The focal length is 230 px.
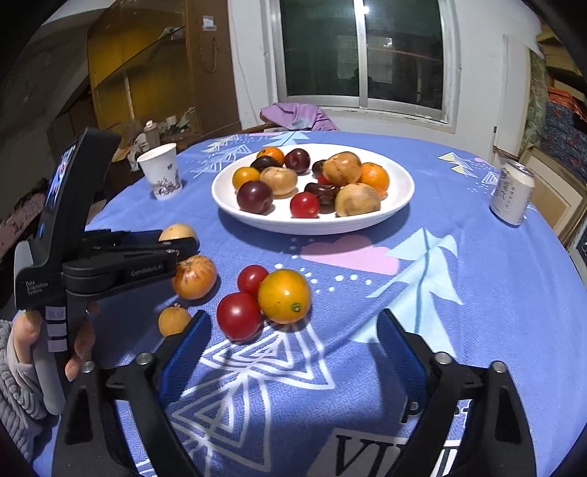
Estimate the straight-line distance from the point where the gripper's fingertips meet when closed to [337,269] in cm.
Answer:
7.7

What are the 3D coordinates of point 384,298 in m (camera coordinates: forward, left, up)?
(0.150, -0.064, -0.035)

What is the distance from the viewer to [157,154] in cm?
32.1

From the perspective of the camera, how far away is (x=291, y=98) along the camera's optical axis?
1.288 meters

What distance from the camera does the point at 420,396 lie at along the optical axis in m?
0.062

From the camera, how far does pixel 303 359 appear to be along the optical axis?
5.14 inches

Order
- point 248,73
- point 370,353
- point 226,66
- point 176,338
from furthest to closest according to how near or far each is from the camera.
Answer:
point 248,73
point 226,66
point 370,353
point 176,338

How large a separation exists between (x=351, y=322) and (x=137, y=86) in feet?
7.061

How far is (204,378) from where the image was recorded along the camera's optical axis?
0.413 feet

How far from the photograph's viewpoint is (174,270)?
14.6cm

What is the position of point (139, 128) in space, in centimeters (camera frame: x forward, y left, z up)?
(138.6, 133.3, 104.3)

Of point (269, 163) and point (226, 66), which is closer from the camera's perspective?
point (269, 163)

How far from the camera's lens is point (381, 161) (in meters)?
0.311

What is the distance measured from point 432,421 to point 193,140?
4.176 feet

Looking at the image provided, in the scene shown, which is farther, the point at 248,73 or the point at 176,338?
the point at 248,73

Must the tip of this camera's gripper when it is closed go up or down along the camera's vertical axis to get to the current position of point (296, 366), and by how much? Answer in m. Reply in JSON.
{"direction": "down", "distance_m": 0.035}

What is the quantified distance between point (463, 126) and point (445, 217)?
1.266 metres

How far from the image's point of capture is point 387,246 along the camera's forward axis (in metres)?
0.211

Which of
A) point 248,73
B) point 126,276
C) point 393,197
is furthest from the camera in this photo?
point 248,73

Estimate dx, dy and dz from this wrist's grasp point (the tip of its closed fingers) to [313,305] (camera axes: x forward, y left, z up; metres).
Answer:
(0.040, -0.013, -0.006)

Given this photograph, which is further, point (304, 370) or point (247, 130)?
point (247, 130)

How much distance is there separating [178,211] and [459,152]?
665 millimetres

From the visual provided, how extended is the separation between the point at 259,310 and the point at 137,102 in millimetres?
2117

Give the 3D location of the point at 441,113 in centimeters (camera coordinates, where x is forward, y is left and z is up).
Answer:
(101.0, -92.5, 86.5)

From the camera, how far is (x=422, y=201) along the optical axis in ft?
0.895

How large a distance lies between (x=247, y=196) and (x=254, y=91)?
4.526ft

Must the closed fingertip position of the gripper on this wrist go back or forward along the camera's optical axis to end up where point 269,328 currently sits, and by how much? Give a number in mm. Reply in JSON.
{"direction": "forward", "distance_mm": 28}
